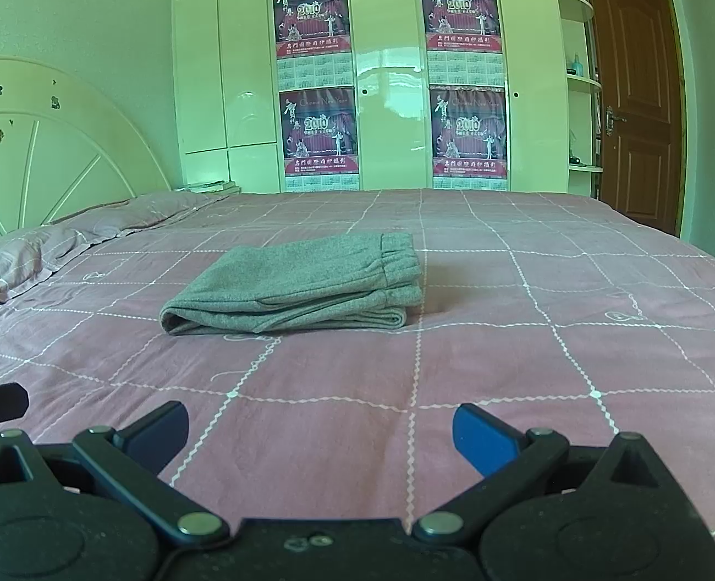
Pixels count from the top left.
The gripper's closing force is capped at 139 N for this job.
In terms of distance from the camera, does the spot at pixel [455, 149] exceed the spot at pixel [209, 447]? Reply YES or NO.
Answer: YES.
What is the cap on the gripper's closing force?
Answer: 139 N
Depth comparison between the brown door at [635, 101] and the white headboard at [3, 151]: which is farther?
Answer: The brown door is further away.
Is it the case that the spot at pixel [513, 398] is closer to the camera than the spot at pixel [419, 89]? Reply YES or NO.
Answer: YES.
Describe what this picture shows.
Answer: A folded grey-green garment lies on a bed with a pink checked cover, seen from behind an open black gripper, with pale cabinets bearing calendar posters and a door in the background.
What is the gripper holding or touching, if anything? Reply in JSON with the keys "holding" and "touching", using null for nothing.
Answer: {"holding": null, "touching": null}
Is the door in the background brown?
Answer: Yes, it's brown.
